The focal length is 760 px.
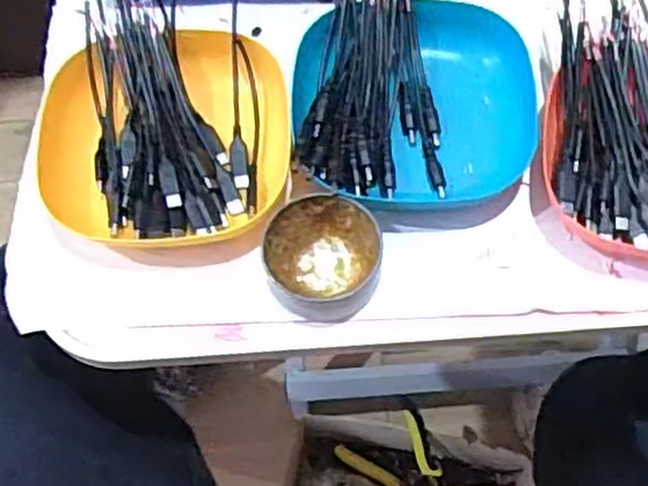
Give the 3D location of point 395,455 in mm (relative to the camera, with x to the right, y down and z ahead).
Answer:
(84, 246, 859)

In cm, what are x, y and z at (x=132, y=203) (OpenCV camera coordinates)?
(-10.6, -2.1, 43.4)

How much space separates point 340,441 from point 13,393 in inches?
18.31

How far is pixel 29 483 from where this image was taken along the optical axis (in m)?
0.421

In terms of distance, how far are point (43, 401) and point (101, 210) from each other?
0.115 meters

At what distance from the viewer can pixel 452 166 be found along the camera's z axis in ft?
1.467

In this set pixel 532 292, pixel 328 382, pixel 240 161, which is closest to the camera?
pixel 532 292

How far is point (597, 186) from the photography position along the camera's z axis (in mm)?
407

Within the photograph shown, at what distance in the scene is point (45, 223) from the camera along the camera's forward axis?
44.3cm

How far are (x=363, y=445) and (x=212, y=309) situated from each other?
1.584 feet

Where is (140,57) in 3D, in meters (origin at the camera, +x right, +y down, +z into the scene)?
(-0.106, -0.107, 0.465)

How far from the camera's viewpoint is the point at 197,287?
1.394 ft

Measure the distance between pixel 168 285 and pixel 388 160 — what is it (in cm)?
14.3

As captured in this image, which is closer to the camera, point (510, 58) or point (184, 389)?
point (510, 58)

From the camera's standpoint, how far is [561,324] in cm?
41.0

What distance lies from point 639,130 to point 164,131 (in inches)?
10.65

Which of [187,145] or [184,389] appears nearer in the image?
[187,145]

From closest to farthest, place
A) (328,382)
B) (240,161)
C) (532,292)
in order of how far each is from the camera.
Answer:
(532,292), (240,161), (328,382)

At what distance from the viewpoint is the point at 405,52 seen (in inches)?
18.49

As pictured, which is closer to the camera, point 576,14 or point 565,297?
point 565,297

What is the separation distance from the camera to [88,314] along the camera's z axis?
1.383ft

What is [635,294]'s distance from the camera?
1.361 feet

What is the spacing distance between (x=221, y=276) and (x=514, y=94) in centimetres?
20.0
